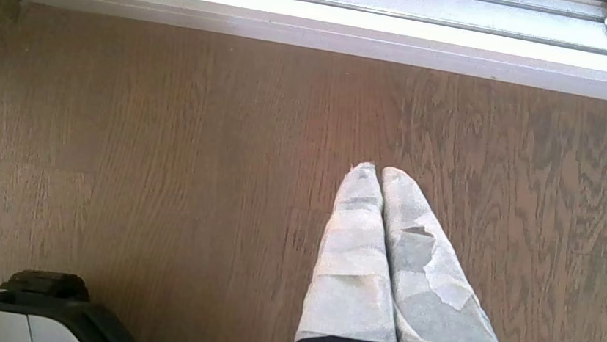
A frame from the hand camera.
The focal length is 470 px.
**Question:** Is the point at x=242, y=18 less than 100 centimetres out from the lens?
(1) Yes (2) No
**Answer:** 1

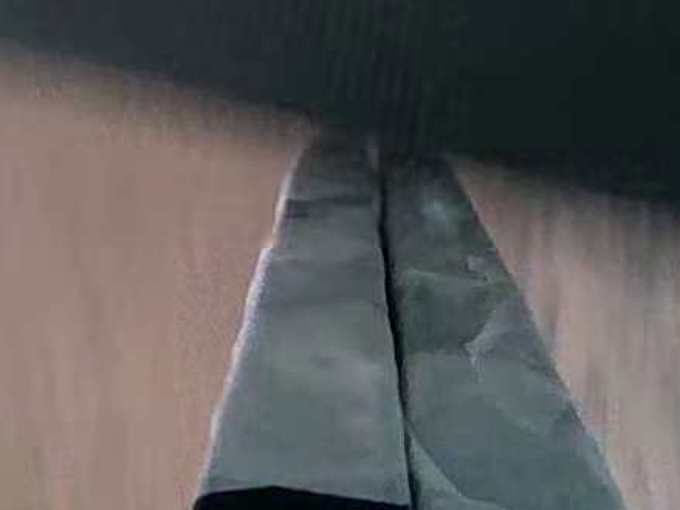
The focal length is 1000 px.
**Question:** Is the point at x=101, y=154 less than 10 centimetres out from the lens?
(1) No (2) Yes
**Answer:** 1

